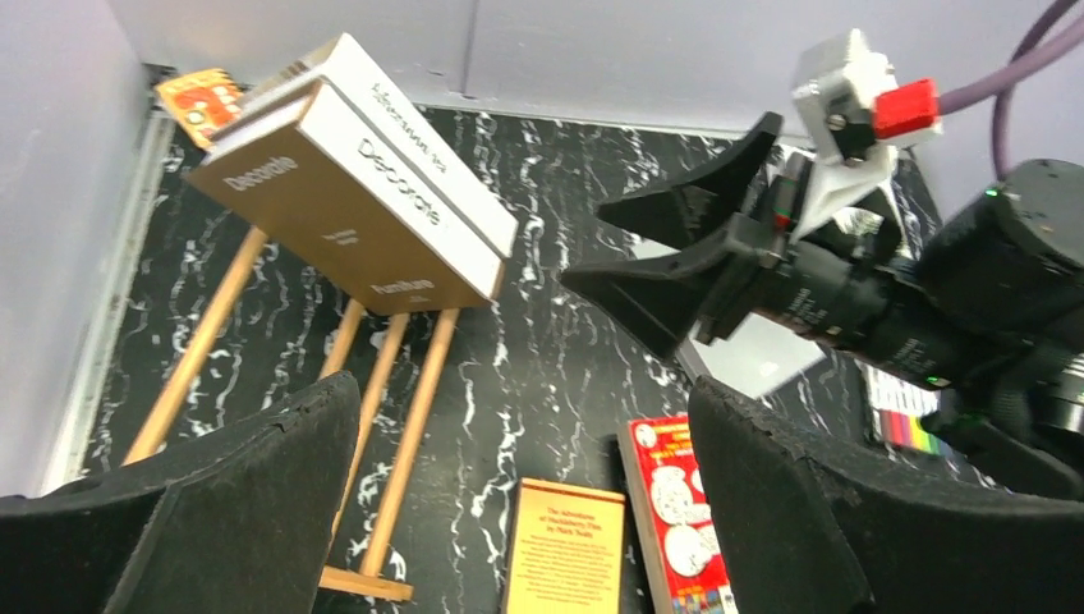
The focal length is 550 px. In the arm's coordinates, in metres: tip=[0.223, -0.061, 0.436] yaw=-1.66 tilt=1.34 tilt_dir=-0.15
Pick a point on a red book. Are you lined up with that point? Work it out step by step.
Red book: at (679, 543)
Spot straight below the gripper: (429, 524)
Error right in the picture ~ 0.231 m
Error up in the picture ~ -0.017 m
Picture right, in the arm's axes = (cos(yaw), sin(yaw)) = (cos(-1.66), sin(-1.66)) = (-0.089, -0.996)
Picture up, in the arm's axes = (-sin(yaw), cos(yaw)) = (0.996, -0.089)
Move = error right * picture right + error up * picture up = 0.231 * (-0.089, -0.996) + (-0.017) * (0.996, -0.089) = (-0.037, -0.229) m
New position = tip + move = (0.223, -0.061) + (-0.037, -0.229) = (0.186, -0.290) m
Distance to move = sqrt((-0.037)**2 + (-0.229)**2) = 0.232 m
Lined up (within 0.02 m)? 0.232 >= 0.02, so no
